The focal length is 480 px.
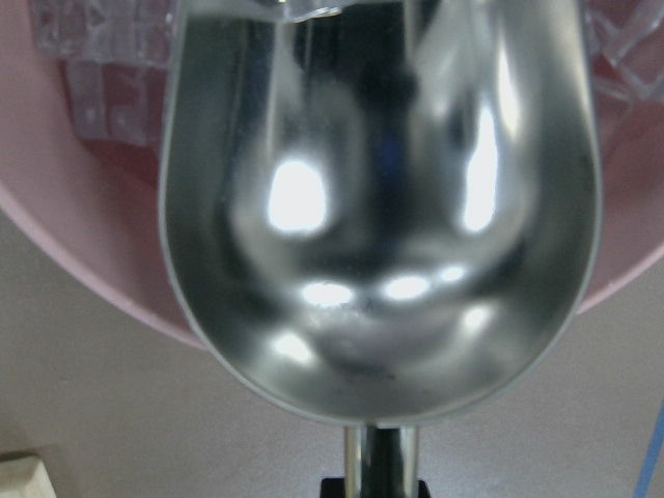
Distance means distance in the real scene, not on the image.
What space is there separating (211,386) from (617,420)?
24.7 cm

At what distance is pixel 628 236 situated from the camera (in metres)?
0.136

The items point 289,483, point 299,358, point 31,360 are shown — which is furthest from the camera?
point 289,483

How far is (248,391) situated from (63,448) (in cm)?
9.0

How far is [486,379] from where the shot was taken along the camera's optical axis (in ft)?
0.375

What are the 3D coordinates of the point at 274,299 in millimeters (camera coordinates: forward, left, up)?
(113, 14, -12)

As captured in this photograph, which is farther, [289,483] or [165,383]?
[289,483]

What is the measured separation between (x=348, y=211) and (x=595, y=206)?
59 mm

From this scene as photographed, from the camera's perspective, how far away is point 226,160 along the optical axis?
11.3 centimetres

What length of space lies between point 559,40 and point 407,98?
1.57 inches

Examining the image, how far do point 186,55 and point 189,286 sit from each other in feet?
0.182

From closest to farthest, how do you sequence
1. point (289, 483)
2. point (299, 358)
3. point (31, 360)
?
1. point (299, 358)
2. point (31, 360)
3. point (289, 483)

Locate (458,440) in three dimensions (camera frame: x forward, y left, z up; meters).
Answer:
(0.275, -0.071, -0.111)

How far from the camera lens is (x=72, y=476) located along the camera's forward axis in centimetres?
23.4

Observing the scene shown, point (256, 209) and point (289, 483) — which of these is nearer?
point (256, 209)

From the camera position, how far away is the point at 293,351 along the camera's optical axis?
112 mm

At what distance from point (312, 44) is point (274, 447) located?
20.8 cm

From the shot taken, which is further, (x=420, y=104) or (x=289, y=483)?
(x=289, y=483)

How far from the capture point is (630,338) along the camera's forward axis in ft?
0.894

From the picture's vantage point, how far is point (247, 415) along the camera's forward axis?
0.792ft

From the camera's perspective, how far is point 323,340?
11.3cm

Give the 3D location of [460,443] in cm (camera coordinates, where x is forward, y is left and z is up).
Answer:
(27.6, -7.3, -11.3)

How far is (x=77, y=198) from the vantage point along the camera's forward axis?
0.116 m
